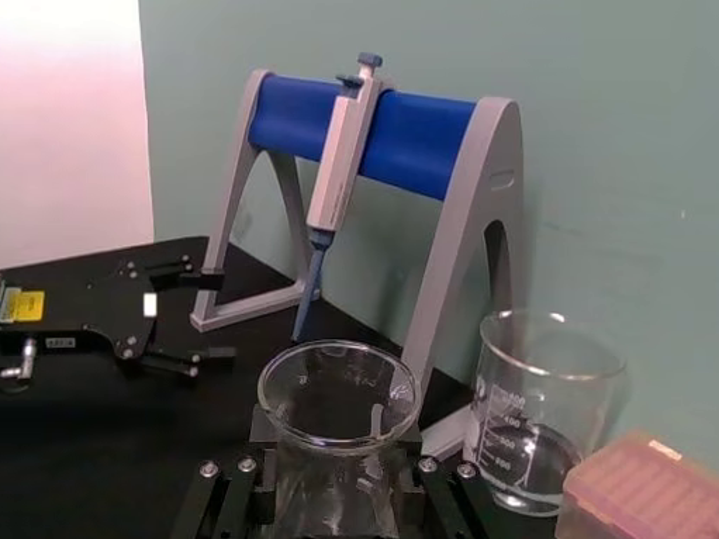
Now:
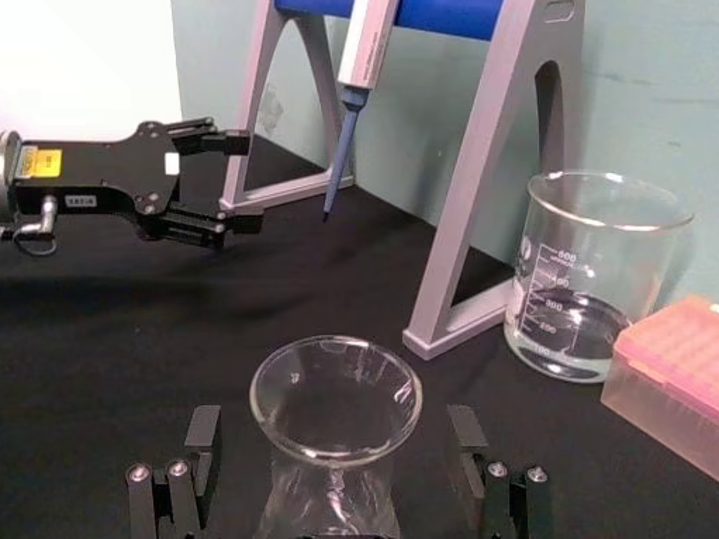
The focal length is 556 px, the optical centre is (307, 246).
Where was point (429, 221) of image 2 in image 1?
[394, 340]
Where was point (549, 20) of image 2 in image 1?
[493, 187]
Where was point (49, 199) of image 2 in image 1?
[30, 342]
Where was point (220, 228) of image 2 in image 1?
[194, 372]
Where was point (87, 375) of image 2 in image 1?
[55, 513]
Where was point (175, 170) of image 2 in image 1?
[152, 312]
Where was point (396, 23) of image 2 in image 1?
[359, 172]
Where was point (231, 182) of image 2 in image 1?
[202, 300]
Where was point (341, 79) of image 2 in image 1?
[309, 222]
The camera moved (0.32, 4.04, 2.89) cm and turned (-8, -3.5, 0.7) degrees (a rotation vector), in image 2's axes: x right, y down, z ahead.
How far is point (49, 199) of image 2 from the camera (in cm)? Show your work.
In image 1: (30, 342)
Lens distortion: small
Without the rotation = (30, 342) rotated by (8, 3.5, -0.7) degrees = (75, 265)
Parallax in y = 265 − 199 = 66 px
Pixels from centre = 265 − 246 = 19 px
Depth = (focal length × move down − pixels from centre × move ahead) / parallax = (556 × 4.04 − 19 × 2.89) / 66 = (2246.24 − 54.91) / 66 = 2191.33 / 66 = 33.2 cm
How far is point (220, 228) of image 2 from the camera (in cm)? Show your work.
In image 1: (194, 372)
Lens distortion: small
Without the rotation = (194, 372) rotated by (8, 3.5, -0.7) degrees = (232, 293)
Parallax in y = 293 − 228 = 65 px
Pixels from centre = 293 − 246 = 47 px
Depth = (focal length × move down − pixels from centre × move ahead) / parallax = (556 × 4.04 − 47 × 2.89) / 65 = (2246.24 − 135.83) / 65 = 2110.41 / 65 = 32.5 cm
